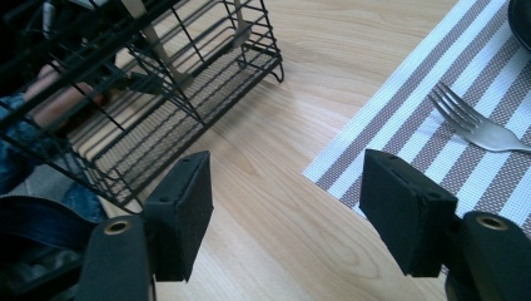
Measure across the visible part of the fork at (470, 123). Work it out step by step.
Physical size ≈ 6.9 cm
Endpoints: (429, 94), (510, 151)
Size in pixels = √((510 − 429)² + (151 − 94)²) = 99 px
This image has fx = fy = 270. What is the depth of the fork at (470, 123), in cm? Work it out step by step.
Depth = focal length × physical size ÷ size in pixels = 270 × 6.9 ÷ 99 = 18.8 cm
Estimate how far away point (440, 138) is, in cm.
19.9
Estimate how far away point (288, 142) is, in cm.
24.1
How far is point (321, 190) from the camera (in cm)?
20.5
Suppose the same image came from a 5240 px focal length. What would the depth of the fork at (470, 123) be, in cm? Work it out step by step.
Depth = focal length × physical size ÷ size in pixels = 5240 × 6.9 ÷ 99 = 365.2 cm
